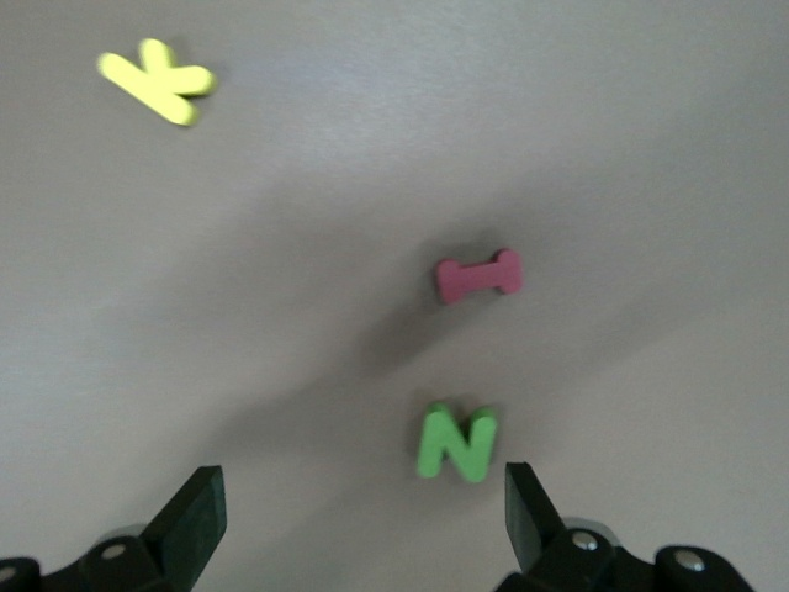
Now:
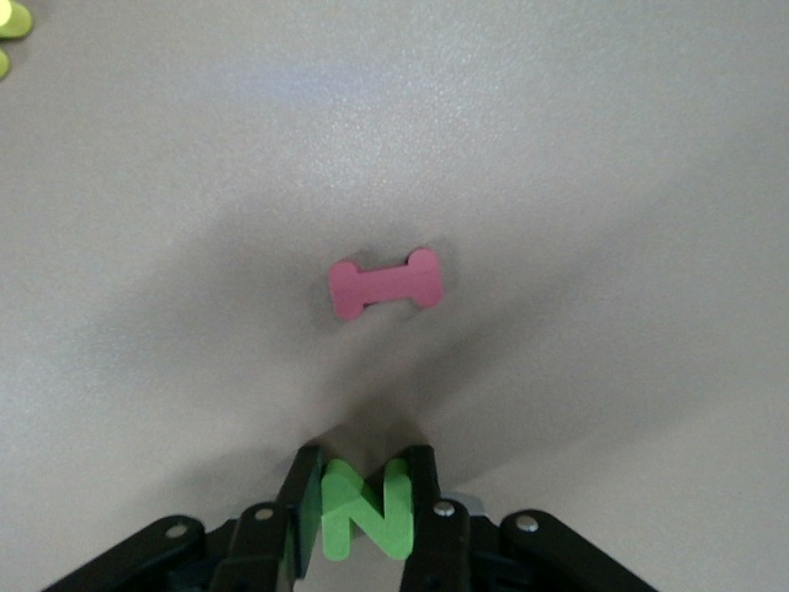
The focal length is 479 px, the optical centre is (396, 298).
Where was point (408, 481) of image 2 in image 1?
[491, 422]
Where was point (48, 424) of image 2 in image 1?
[217, 383]
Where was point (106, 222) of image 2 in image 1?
[266, 230]
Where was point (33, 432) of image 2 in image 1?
[206, 388]
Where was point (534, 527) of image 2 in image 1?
on the gripper
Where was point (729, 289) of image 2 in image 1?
[737, 277]
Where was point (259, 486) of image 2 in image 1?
[374, 428]
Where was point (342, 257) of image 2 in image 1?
[444, 255]
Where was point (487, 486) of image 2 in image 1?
[547, 427]
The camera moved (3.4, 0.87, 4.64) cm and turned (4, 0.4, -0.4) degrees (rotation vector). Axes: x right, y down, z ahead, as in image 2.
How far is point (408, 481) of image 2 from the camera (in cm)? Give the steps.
Match in image 1: (491, 422)
Lens distortion: small
Corrected for the turn = (491, 422) rotated by (-4, -0.4, 0.4) degrees = (488, 459)
Disparity in x = 488 - 408 = 80 px
Pixels from centre = 488 - 396 = 92 px
Depth = (focal length * move right - pixels from centre * move ahead) / disparity = (479 * 3.4 - 92 * 4.64) / 80 = (1628.6 - 426.88) / 80 = 1201.72 / 80 = 15.0 cm
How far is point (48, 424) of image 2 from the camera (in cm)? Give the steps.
Match in image 1: (217, 383)
Lens distortion: small
Corrected for the turn = (217, 383) rotated by (-4, -0.4, 0.4) degrees = (210, 417)
Disparity in x = 210 - 48 = 162 px
Pixels from centre = 210 - 396 = -186 px
Depth = (focal length * move right - pixels from centre * move ahead) / disparity = (479 * 3.4 - (-186) * 4.64) / 162 = (1628.6 - (-863.04)) / 162 = 2491.64 / 162 = 15.4 cm
